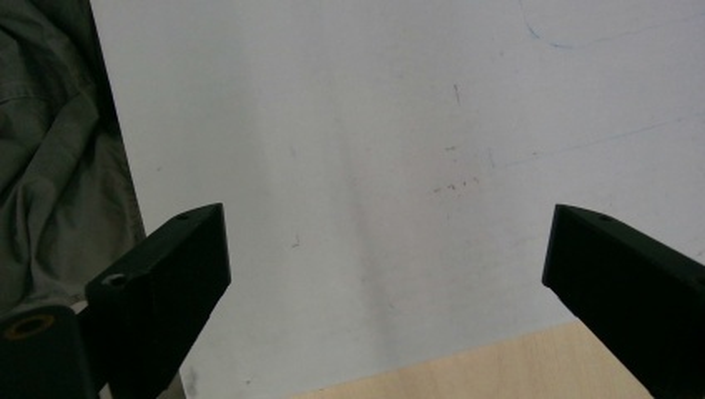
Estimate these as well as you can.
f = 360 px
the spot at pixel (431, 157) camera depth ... 25.7 centimetres
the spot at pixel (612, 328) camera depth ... 7.7 centimetres
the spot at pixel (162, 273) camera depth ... 7.1 centimetres
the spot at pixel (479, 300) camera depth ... 25.7 centimetres
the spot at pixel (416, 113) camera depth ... 25.8 centimetres
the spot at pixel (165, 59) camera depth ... 25.2 centimetres
